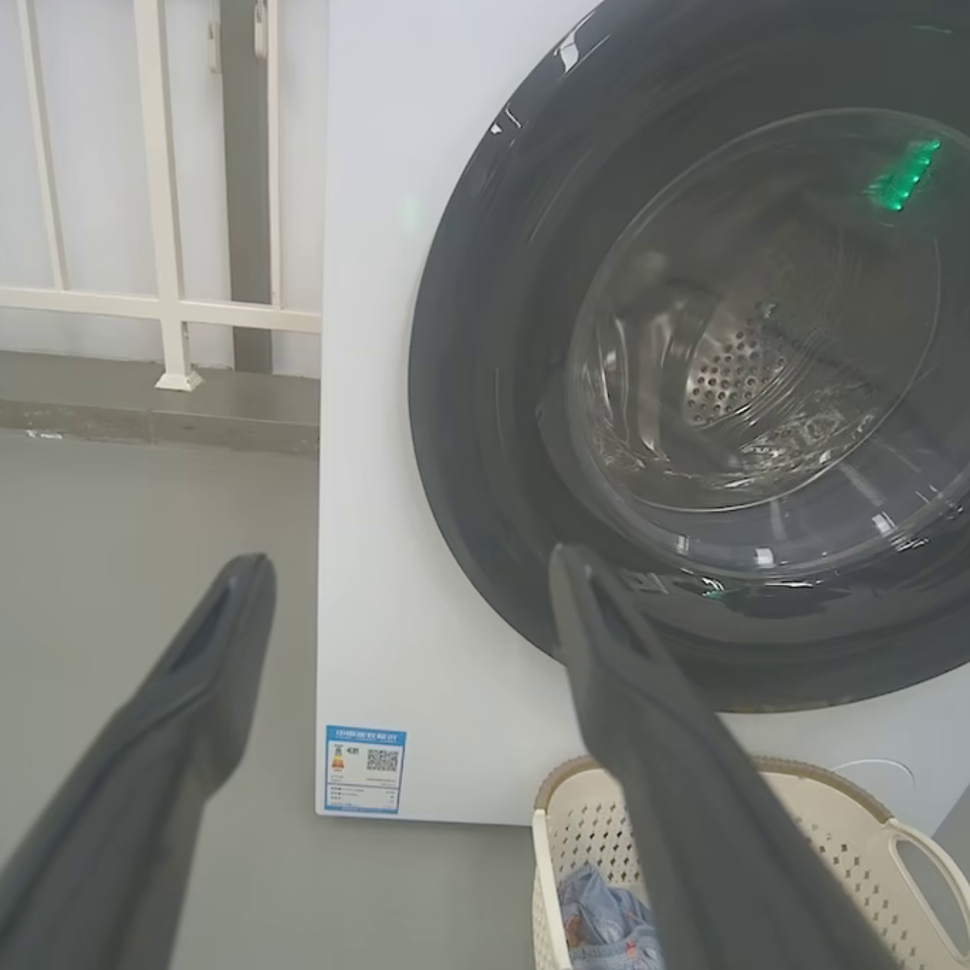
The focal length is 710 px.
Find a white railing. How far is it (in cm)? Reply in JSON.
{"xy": [165, 304], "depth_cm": 118.8}
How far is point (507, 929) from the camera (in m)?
0.552
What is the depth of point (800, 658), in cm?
48.8
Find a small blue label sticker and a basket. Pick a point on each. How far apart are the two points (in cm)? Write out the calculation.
Small blue label sticker: at (367, 751), depth ≈ 56.2 cm
Basket: at (847, 823), depth ≈ 54.2 cm
Offset in the image plane ≈ 38.1 cm
Depth offset = 56.2 − 54.2 = 2.0 cm
Distance = √(offset in the image plane² + depth offset²) = √(38.1² + 2.0²) = 38.2 cm
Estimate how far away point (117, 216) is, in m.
1.163
